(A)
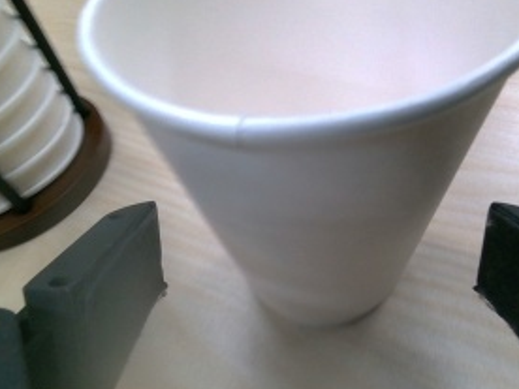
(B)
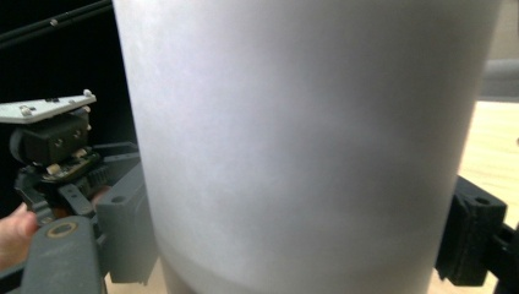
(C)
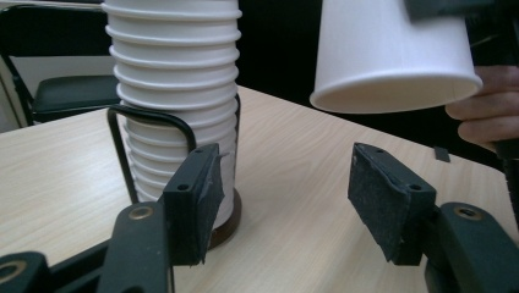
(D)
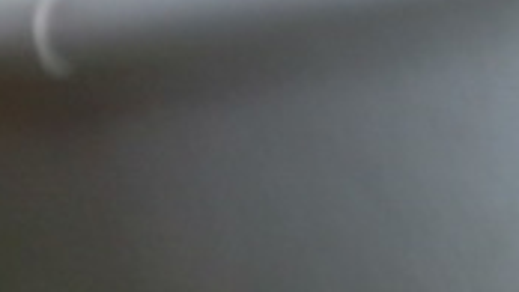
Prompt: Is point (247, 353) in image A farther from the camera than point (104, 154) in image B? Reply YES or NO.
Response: NO

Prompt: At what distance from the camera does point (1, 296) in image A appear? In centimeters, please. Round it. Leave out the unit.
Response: 18

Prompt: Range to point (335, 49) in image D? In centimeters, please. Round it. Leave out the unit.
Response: 5

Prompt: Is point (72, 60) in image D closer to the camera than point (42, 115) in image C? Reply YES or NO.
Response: YES

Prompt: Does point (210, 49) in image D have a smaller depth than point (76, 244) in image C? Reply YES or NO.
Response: YES

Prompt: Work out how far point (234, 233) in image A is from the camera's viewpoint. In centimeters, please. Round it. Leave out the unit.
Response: 10

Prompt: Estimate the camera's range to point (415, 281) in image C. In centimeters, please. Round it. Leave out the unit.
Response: 22

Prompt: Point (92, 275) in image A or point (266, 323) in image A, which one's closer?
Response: point (92, 275) in image A

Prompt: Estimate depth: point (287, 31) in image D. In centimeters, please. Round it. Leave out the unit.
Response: 5

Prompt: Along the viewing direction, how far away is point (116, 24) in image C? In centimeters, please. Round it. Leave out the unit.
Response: 16

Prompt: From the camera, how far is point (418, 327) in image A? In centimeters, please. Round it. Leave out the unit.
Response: 14

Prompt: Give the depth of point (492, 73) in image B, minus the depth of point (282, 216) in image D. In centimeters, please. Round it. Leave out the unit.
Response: 120

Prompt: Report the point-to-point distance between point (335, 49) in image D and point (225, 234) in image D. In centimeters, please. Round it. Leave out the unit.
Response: 2

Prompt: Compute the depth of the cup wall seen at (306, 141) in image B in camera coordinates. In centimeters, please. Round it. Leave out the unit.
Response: 4

